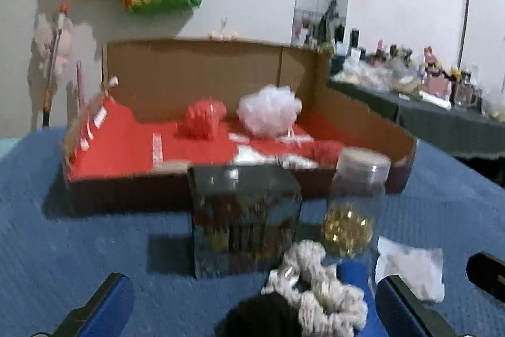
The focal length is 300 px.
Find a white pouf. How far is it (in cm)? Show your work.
Position in the image: (269, 117)
Edge pixels: (243, 125), (300, 99)
Size in the image = sqrt((300 - 243)**2 + (125 - 99)**2) = 63 px
True size ~ 9.3 cm
Distance = focal length * true size / size in the image = 300 * 9.3 / 63 = 44.3 cm
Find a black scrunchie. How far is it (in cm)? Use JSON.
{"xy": [255, 328], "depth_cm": 13.9}
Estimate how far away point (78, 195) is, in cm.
22.2
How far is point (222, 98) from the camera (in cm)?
47.4
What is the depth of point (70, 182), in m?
0.212
